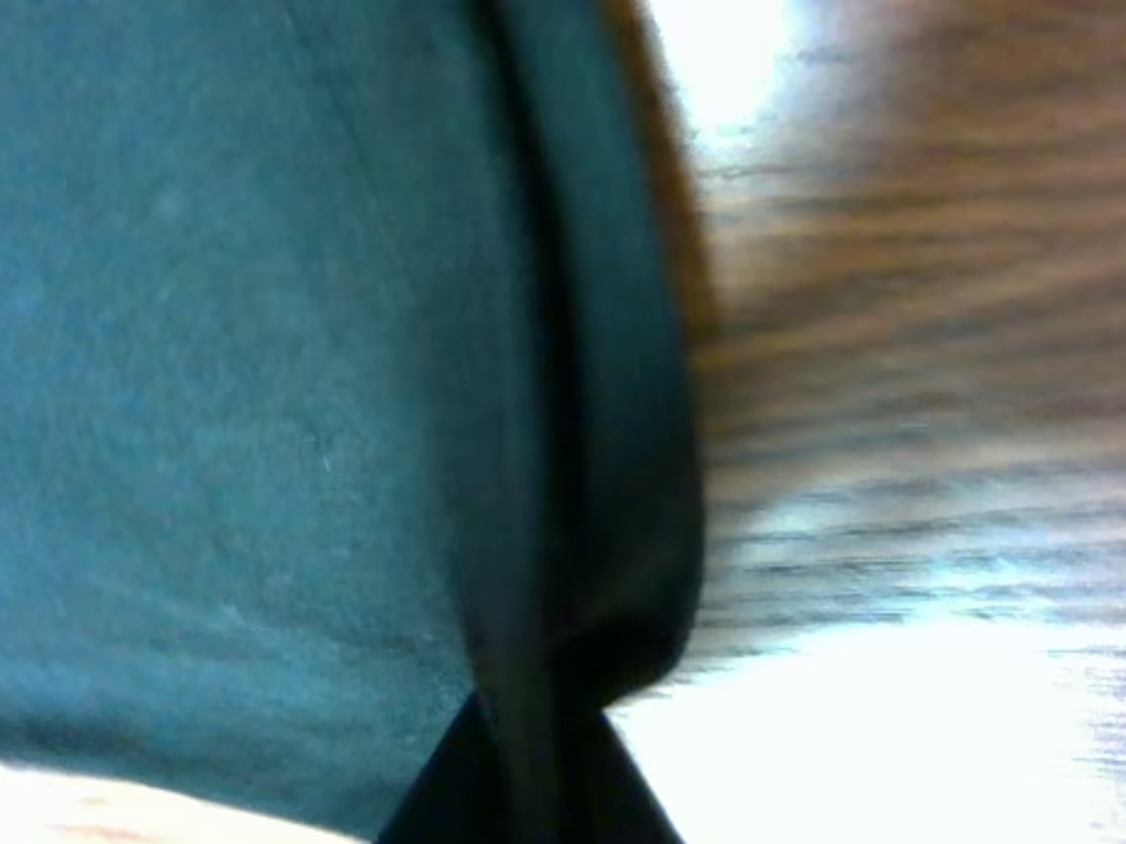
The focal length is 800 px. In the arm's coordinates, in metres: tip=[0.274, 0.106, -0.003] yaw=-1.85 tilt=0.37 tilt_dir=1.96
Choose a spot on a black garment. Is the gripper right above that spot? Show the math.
Black garment: pixel (224, 455)
Spot straight below the gripper: (545, 684)
Offset right in the picture ≈ -0.039 m
Offset up in the picture ≈ 0.027 m
Picture right, in the arm's axes = (cos(yaw), sin(yaw)) = (cos(-1.85), sin(-1.85)) = (-0.276, -0.961)
Picture up, in the arm's axes = (-sin(yaw), cos(yaw)) = (0.961, -0.276)
Move = offset right × picture right + offset up × picture up = -0.039 × (-0.276, -0.961) + 0.027 × (0.961, -0.276) = (0.037, 0.030) m
Target = tip + move = (0.274, 0.106) + (0.037, 0.030) = (0.311, 0.136) m
Distance to move = √(0.037² + 0.030²) = 0.048 m
Lined up (within 0.02 m)? 0.048 ≥ 0.02, so no
